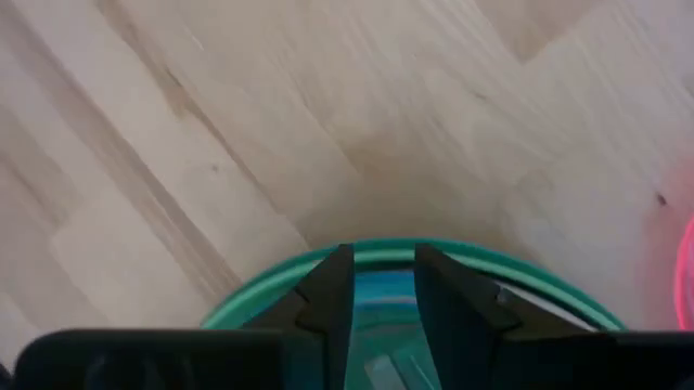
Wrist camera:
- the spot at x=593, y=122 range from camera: 16.4 cm
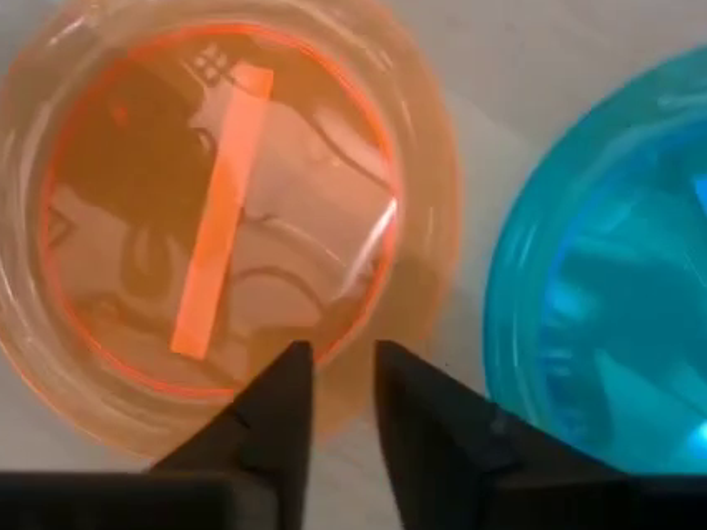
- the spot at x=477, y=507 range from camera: 6.3 cm
